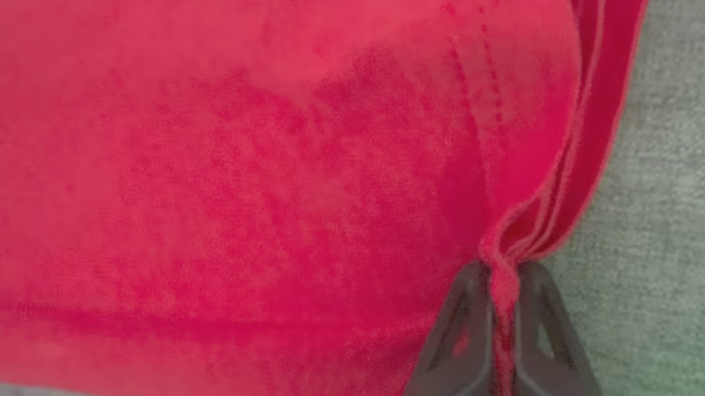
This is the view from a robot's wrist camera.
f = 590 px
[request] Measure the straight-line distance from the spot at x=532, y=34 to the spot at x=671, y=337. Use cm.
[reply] About 5.0 cm, straight-line.
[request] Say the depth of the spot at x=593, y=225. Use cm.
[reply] Approximately 8.6 cm.
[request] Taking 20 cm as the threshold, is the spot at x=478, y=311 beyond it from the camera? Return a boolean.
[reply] false
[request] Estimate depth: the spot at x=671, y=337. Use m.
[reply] 0.081 m or so.
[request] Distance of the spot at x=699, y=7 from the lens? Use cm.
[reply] Approximately 8.1 cm.
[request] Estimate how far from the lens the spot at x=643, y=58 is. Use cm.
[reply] Approximately 8.4 cm.
